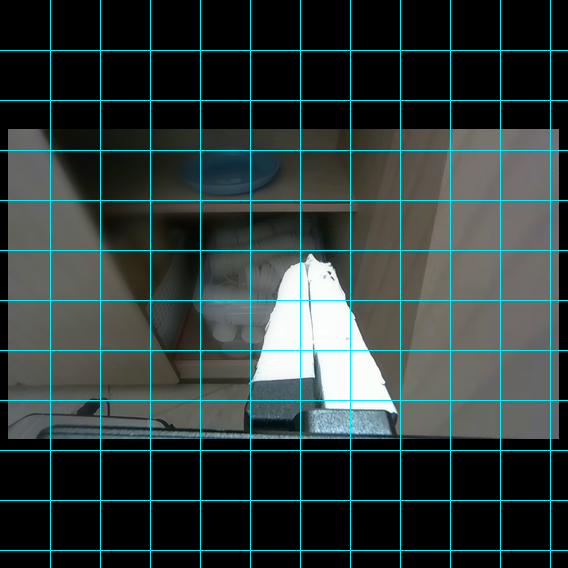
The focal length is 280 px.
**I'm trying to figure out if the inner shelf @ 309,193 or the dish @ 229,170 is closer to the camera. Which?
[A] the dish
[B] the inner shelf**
B

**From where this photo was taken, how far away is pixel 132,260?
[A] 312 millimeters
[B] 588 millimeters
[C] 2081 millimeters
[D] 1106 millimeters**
B

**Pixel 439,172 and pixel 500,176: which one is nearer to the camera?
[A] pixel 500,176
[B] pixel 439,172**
A

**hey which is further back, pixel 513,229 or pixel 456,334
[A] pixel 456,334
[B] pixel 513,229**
A

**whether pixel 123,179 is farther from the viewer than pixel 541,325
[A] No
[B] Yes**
B

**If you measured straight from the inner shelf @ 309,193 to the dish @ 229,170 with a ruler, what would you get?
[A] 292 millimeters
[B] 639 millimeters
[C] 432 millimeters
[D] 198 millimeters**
D

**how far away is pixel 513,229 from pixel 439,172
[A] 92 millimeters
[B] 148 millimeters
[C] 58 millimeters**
A

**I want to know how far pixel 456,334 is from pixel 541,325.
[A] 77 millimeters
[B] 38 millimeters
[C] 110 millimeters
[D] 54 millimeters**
A

